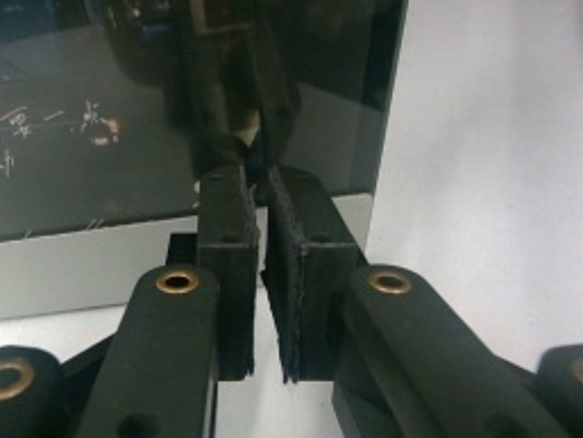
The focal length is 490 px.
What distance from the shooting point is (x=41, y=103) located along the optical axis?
76mm

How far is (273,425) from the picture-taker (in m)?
0.115

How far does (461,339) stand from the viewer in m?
0.067

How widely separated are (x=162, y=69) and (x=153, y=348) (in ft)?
0.142

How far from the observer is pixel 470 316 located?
0.434 ft

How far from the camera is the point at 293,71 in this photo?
83 mm

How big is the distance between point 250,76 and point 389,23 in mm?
23

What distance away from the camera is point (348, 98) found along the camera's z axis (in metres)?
0.090

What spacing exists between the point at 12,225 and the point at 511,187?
0.443ft

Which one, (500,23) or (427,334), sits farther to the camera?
(500,23)

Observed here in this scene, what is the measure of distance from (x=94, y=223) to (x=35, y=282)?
2.7cm

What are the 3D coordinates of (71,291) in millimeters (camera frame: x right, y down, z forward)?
(-53, 18, 113)

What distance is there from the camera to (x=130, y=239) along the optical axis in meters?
0.101

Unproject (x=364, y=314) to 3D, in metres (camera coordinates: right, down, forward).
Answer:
(0.010, 0.014, 0.072)

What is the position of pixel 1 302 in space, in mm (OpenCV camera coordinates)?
(-70, 20, 111)

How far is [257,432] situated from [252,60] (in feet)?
0.273

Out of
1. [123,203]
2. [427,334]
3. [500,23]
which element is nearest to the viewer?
[427,334]

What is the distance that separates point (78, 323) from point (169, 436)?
0.268 feet

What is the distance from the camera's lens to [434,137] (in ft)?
0.534

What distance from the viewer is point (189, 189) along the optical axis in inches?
3.68

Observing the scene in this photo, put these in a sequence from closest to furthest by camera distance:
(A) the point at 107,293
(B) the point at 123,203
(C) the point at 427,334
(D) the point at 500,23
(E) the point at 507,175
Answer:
(C) the point at 427,334 → (B) the point at 123,203 → (A) the point at 107,293 → (E) the point at 507,175 → (D) the point at 500,23

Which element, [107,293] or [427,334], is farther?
[107,293]

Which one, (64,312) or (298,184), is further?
(64,312)
